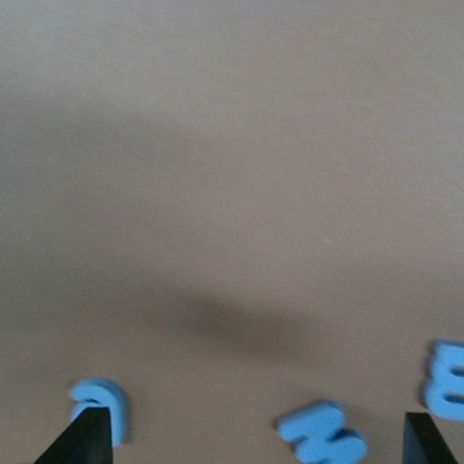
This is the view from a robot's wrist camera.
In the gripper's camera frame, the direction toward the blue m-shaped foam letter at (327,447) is down.
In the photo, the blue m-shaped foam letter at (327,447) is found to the right of the gripper.
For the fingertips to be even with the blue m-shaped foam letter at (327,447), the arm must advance 7.3 centimetres.
